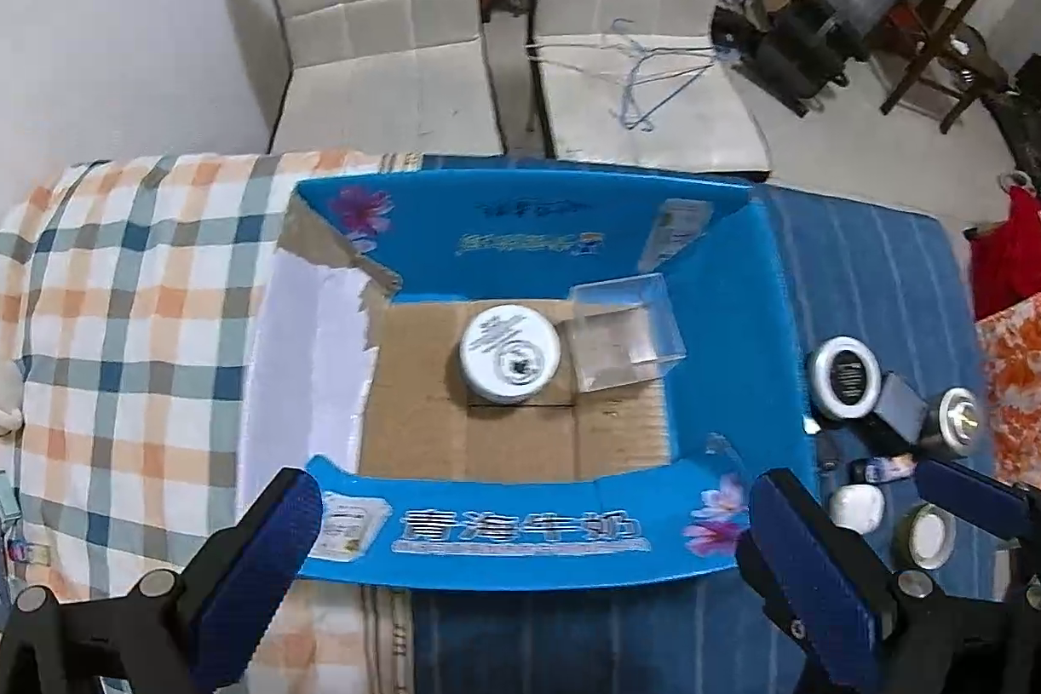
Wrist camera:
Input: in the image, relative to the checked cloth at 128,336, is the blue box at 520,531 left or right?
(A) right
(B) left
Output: A
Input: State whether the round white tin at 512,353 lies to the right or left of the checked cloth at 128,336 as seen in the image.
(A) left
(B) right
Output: B
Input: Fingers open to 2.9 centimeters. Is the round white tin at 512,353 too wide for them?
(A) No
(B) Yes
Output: B
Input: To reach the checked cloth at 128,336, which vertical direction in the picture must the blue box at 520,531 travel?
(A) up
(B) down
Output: A
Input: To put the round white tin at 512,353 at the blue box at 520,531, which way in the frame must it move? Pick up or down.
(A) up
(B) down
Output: B
